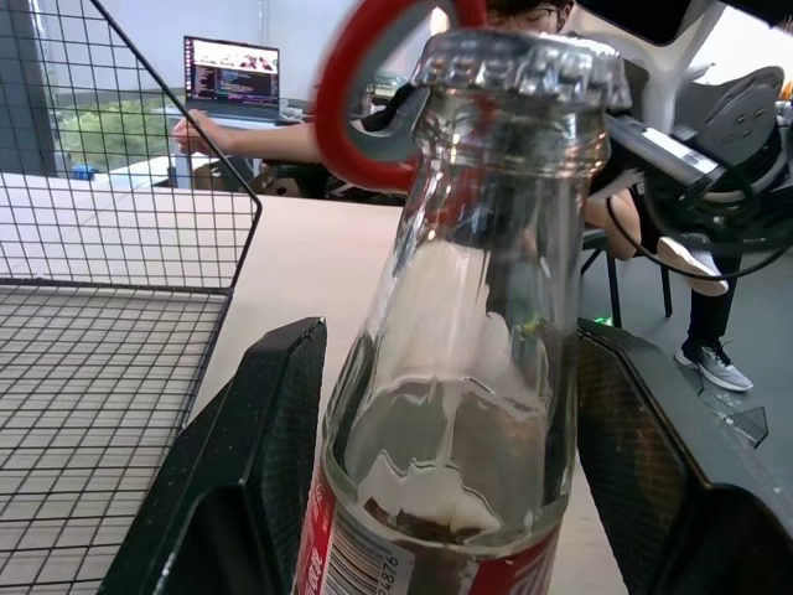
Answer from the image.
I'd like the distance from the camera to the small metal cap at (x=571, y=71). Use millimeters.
I'd estimate 67 millimeters.
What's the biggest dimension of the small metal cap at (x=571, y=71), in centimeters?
around 3 centimeters
